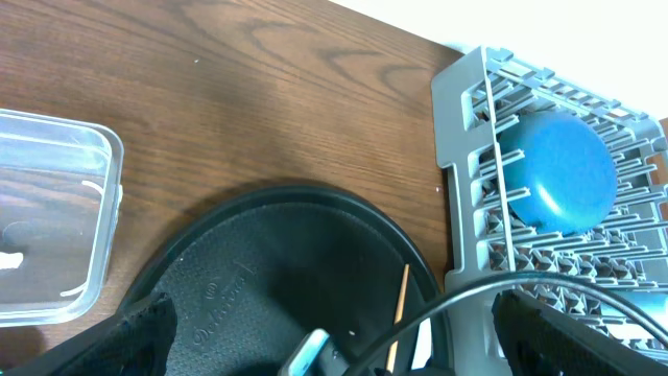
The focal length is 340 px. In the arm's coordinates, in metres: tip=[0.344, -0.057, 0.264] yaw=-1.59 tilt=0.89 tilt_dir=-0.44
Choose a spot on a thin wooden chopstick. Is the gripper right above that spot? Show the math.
Thin wooden chopstick: pixel (407, 266)
Where the gripper would land: (209, 304)
Error right in the image ≈ 0.231 m
Error up in the image ≈ 0.046 m
Image right, in the arm's axes = (cos(yaw), sin(yaw)) = (cos(-1.59), sin(-1.59)) = (-0.019, -1.000)
Image up, in the arm's axes = (-sin(yaw), cos(yaw)) = (1.000, -0.019)
Move = error right × image right + error up × image up = 0.231 × (-0.019, -1.000) + 0.046 × (1.000, -0.019) = (0.042, -0.232) m
Goal = tip + move = (0.344, -0.057) + (0.042, -0.232) = (0.386, -0.289) m
Length of the move = √(0.042² + (-0.232)²) = 0.236 m
Lined up (within 0.02 m)? 0.236 ≥ 0.02, so no
